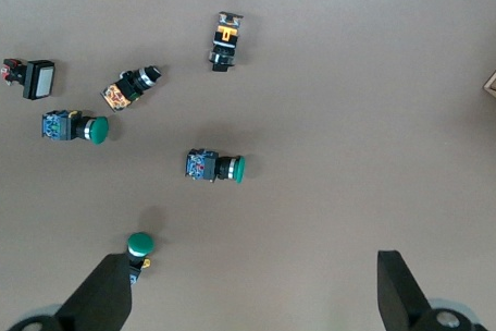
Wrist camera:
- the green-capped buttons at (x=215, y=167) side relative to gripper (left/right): Left
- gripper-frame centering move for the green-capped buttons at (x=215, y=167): Left 7.7 centimeters, then down 7.3 centimeters
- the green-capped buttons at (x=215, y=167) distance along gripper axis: 41.2 centimeters
